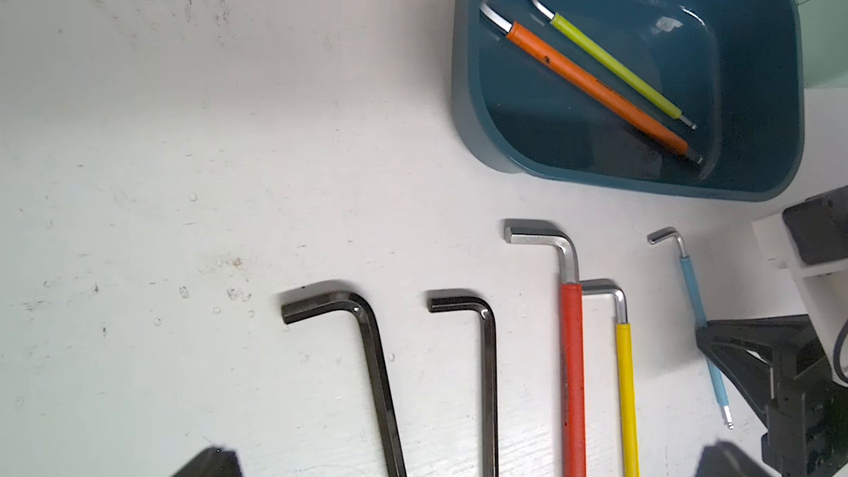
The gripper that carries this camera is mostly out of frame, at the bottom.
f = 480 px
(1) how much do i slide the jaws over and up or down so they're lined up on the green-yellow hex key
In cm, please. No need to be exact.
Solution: right: 6 centimetres and up: 4 centimetres
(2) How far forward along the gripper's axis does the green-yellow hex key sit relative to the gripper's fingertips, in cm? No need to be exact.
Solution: 28 centimetres
